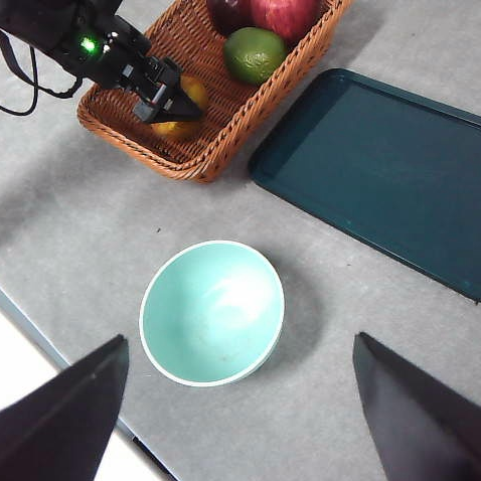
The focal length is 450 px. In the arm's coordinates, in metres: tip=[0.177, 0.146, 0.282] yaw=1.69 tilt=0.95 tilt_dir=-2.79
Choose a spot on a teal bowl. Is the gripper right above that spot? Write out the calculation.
Teal bowl: pixel (212, 309)
Where the gripper would land: (342, 455)
Gap right in the image ≈ -0.100 m
Gap up in the image ≈ 0.120 m
Image right, in the arm's axes = (cos(yaw), sin(yaw)) = (cos(1.69), sin(1.69)) = (-0.119, 0.993)
Image up, in the arm's axes = (-sin(yaw), cos(yaw)) = (-0.993, -0.119)
Move = gap right × image right + gap up × image up = -0.100 × (-0.119, 0.993) + 0.120 × (-0.993, -0.119) = (-0.107, -0.114) m
Goal = tip + move = (0.177, 0.146) + (-0.107, -0.114) = (0.070, 0.032) m
Length of the move = √((-0.107)² + (-0.114)²) = 0.156 m
Lined up (within 0.02 m)? 0.156 ≥ 0.02, so no
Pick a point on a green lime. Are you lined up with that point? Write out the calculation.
Green lime: pixel (255, 50)
Where the gripper would land: (342, 455)
Gap right in the image ≈ -0.039 m
Gap up in the image ≈ 0.369 m
Image right, in the arm's axes = (cos(yaw), sin(yaw)) = (cos(1.69), sin(1.69)) = (-0.119, 0.993)
Image up, in the arm's axes = (-sin(yaw), cos(yaw)) = (-0.993, -0.119)
Move = gap right × image right + gap up × image up = -0.039 × (-0.119, 0.993) + 0.369 × (-0.993, -0.119) = (-0.362, -0.083) m
Goal = tip + move = (0.177, 0.146) + (-0.362, -0.083) = (-0.185, 0.063) m
Length of the move = √((-0.362)² + (-0.083)²) = 0.371 m
Lined up (within 0.02 m)? 0.371 ≥ 0.02, so no
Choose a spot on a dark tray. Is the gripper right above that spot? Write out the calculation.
Dark tray: pixel (445, 188)
Where the gripper would land: (342, 455)
Gap right in the image ≈ 0.115 m
Gap up in the image ≈ 0.212 m
Image right, in the arm's axes = (cos(yaw), sin(yaw)) = (cos(1.69), sin(1.69)) = (-0.119, 0.993)
Image up, in the arm's axes = (-sin(yaw), cos(yaw)) = (-0.993, -0.119)
Move = gap right × image right + gap up × image up = 0.115 × (-0.119, 0.993) + 0.212 × (-0.993, -0.119) = (-0.224, 0.089) m
Goal = tip + move = (0.177, 0.146) + (-0.224, 0.089) = (-0.047, 0.235) m
Length of the move = √((-0.224)² + 0.089²) = 0.241 m
Lined up (within 0.02 m)? 0.241 ≥ 0.02, so no
